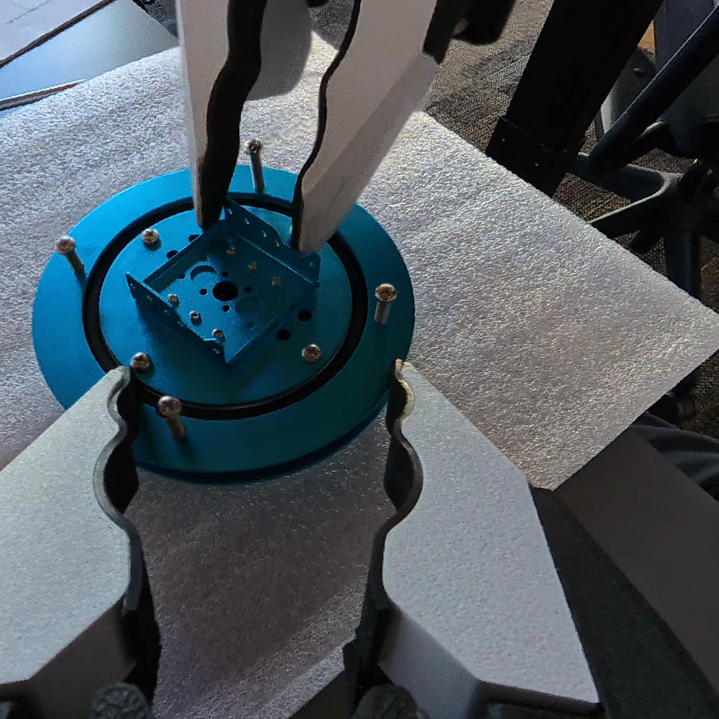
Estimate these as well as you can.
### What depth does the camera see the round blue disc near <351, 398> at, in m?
I'd estimate 0.150 m.

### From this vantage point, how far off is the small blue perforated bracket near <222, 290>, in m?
I'd estimate 0.164 m.

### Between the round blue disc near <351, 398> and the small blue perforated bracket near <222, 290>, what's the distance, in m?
The distance is about 0.054 m.

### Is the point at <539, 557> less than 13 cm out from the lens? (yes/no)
yes

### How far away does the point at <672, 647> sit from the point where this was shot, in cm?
Roughly 7.0 cm from the viewpoint.

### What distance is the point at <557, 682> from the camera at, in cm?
The depth is 6.3 cm.

